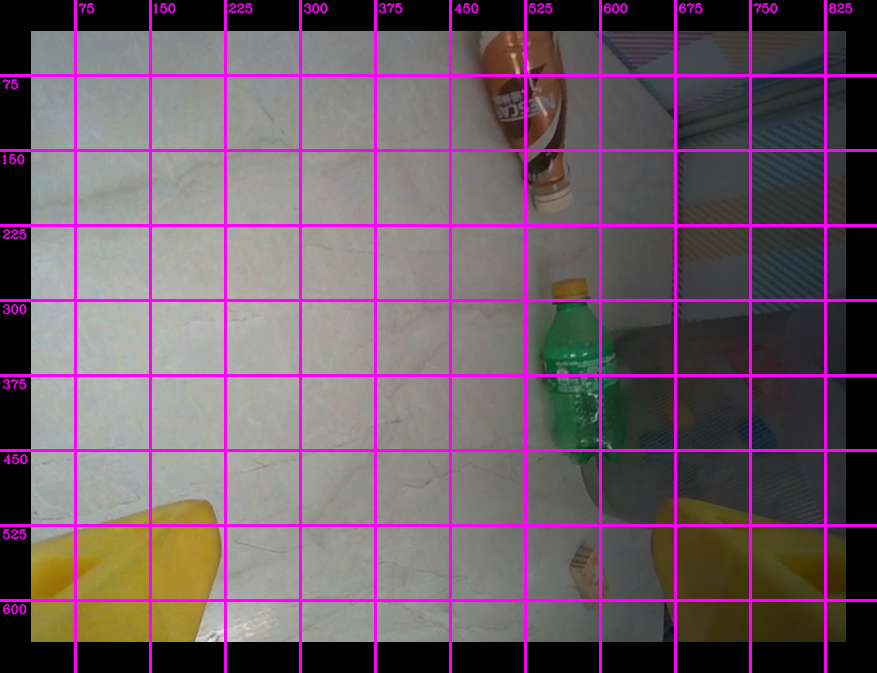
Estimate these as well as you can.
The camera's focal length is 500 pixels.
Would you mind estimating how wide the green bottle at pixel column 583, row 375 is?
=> approx. 6.1 centimetres
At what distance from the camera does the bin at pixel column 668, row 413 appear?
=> approx. 43.8 centimetres
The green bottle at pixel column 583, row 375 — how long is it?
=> approx. 15.6 centimetres
